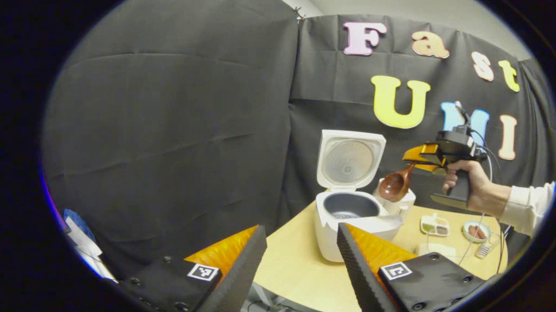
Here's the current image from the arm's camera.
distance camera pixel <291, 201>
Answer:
123.5cm
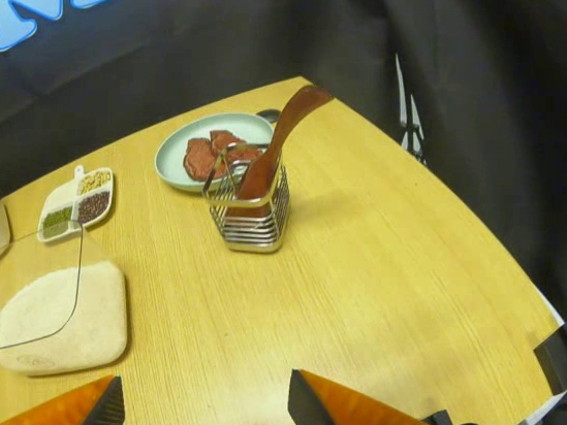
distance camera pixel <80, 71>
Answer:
57.4cm
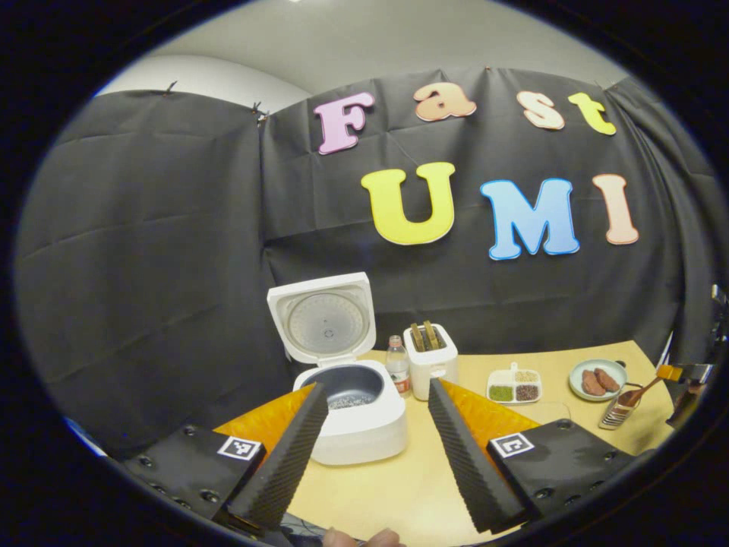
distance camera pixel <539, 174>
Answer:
62.1cm
